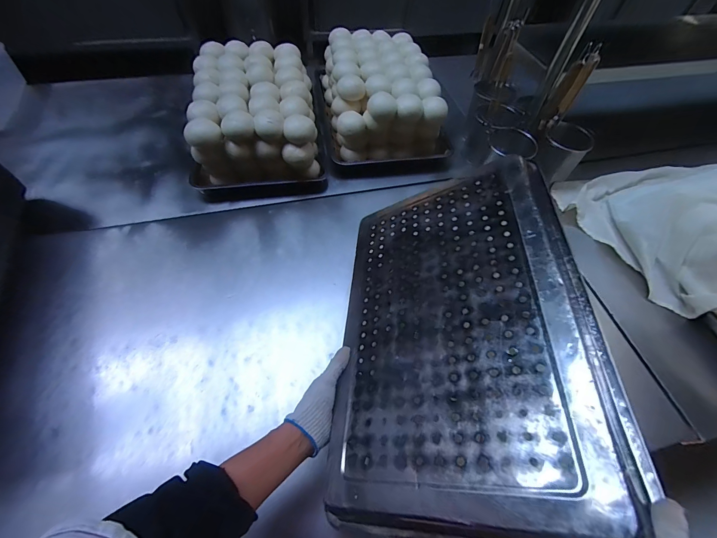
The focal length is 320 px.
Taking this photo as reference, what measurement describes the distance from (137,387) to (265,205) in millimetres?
539

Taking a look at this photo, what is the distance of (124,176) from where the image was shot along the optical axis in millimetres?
982

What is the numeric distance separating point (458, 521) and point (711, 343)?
2.788 feet

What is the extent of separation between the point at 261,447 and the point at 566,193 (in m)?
1.082

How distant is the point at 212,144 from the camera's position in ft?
2.868

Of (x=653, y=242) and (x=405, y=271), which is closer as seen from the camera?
(x=405, y=271)

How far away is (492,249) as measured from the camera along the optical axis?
49.1 centimetres

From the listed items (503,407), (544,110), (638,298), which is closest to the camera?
(503,407)

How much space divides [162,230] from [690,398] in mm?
1368

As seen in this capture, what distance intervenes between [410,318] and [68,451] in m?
0.674

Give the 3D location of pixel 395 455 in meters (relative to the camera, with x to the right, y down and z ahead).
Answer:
(0.047, 0.234, 0.405)

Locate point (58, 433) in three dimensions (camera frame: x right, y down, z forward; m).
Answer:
(-0.561, 0.308, 0.603)

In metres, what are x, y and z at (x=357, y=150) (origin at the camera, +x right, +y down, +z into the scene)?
(-0.002, -0.381, 1.034)

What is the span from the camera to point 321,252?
2.763 feet

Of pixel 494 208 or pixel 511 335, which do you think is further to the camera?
pixel 494 208

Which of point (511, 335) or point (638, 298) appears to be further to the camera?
point (638, 298)

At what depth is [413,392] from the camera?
1.427 ft

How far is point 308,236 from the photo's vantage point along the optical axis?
87.3 cm

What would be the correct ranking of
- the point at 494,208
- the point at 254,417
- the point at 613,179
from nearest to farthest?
1. the point at 494,208
2. the point at 254,417
3. the point at 613,179

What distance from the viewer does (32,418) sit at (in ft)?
2.017

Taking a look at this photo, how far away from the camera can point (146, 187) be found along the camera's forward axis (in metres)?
0.981

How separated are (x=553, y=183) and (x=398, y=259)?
2.425 ft

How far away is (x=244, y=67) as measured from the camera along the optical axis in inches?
41.71
